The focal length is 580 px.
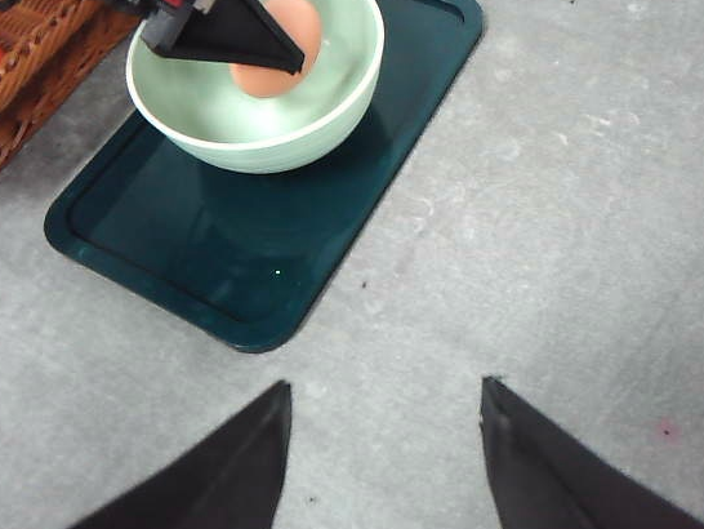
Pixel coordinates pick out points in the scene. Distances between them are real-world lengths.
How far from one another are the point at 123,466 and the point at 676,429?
0.837 feet

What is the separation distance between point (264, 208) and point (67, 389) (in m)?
0.13

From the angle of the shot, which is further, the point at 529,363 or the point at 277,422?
the point at 529,363

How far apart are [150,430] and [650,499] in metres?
0.26

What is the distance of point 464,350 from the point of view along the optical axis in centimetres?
28.6

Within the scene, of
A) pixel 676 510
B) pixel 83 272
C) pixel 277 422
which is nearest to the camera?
pixel 676 510

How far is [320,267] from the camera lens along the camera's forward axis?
306mm

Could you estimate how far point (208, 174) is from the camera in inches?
13.52

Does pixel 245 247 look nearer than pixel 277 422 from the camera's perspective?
No

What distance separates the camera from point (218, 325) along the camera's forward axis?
0.974 feet

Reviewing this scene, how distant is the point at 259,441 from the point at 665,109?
1.077 feet

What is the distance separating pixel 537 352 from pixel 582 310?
0.03 m

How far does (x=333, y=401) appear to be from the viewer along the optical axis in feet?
0.93

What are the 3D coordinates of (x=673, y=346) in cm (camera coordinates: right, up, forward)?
(15.5, -3.9, 27.5)

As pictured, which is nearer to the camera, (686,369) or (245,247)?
(686,369)

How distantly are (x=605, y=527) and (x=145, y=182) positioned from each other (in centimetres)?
32.3

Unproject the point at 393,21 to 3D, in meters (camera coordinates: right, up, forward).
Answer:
(0.027, 0.159, 0.379)

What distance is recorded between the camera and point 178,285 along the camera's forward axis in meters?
0.31

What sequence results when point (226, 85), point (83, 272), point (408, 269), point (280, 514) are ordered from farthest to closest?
point (226, 85)
point (83, 272)
point (408, 269)
point (280, 514)

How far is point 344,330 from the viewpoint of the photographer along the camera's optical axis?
0.30 meters

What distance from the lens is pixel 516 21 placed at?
1.221 ft

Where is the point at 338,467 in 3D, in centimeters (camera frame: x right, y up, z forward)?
(-0.6, -9.3, 27.0)

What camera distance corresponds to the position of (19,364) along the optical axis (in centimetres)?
30.9
